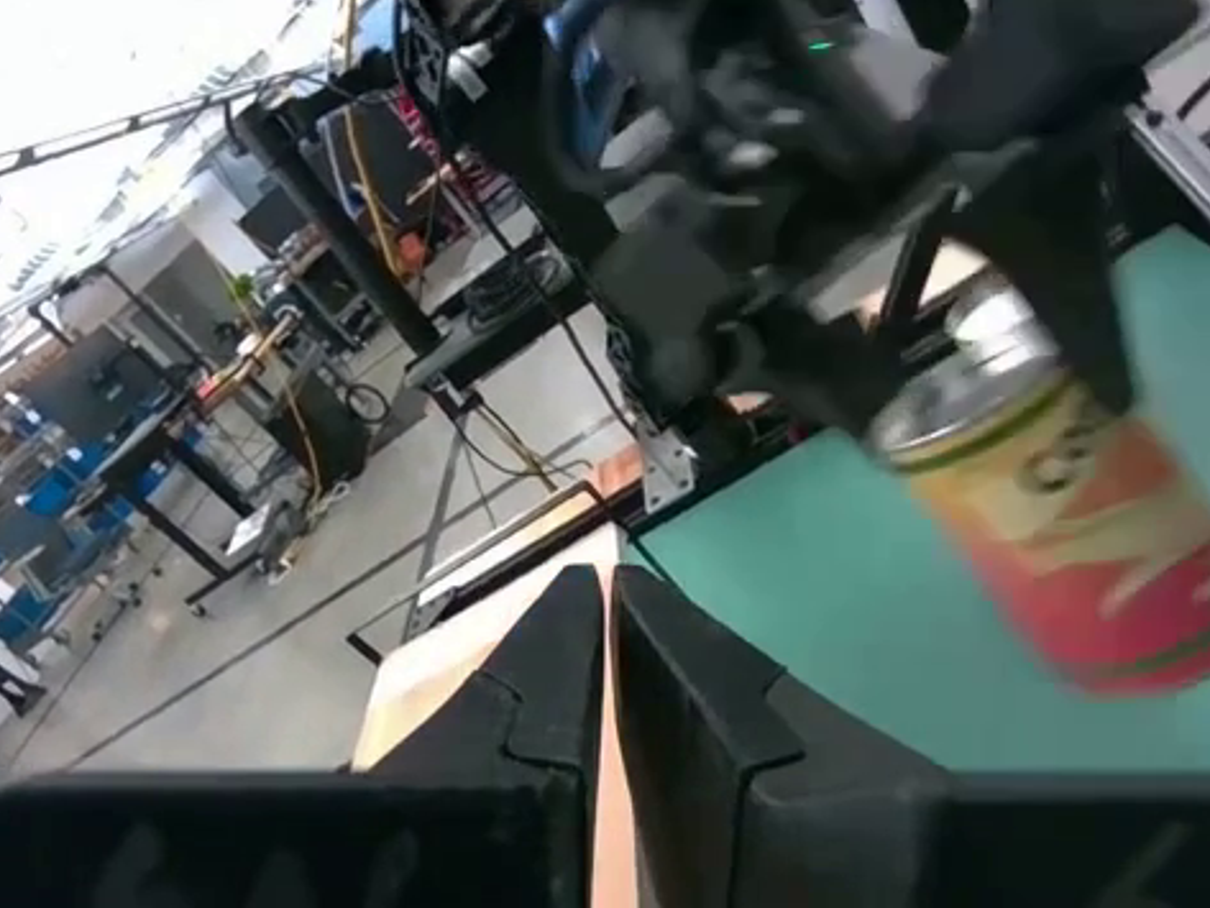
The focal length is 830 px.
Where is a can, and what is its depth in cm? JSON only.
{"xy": [1126, 584], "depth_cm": 23.3}
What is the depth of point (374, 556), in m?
3.59
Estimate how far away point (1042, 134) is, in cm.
20.0
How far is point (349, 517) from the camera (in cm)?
421.2
